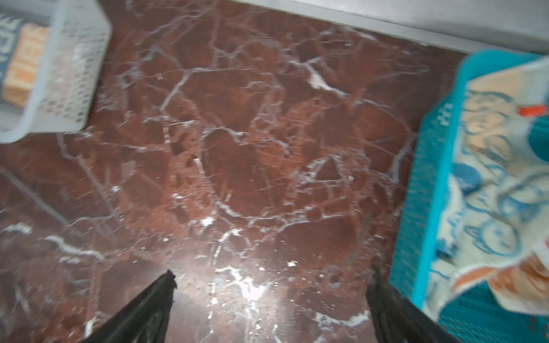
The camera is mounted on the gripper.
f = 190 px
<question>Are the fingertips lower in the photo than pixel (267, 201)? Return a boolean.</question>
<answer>true</answer>
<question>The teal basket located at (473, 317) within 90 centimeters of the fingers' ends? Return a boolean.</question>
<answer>true</answer>
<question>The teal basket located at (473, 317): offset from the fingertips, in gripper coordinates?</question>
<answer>right 32.4 centimeters, down 23.6 centimeters and forward 10.8 centimeters</answer>
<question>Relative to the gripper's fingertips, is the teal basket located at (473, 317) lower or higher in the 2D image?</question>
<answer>lower</answer>
